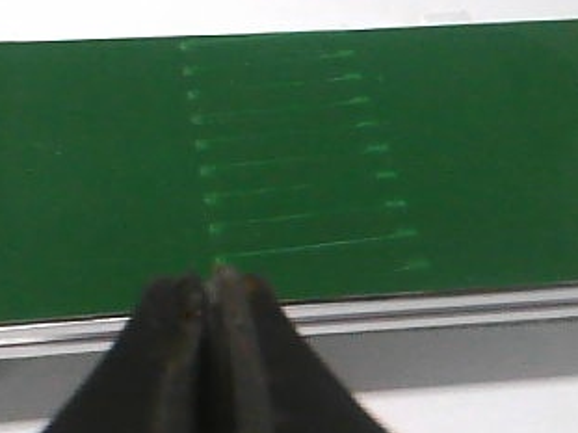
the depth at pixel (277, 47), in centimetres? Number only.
42.1
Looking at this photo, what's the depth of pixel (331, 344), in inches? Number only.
16.1
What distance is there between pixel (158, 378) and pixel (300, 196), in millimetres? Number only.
278
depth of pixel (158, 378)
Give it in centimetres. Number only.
9.0
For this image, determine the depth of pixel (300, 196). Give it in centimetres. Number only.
36.7
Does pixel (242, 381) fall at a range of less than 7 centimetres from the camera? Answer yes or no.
No.
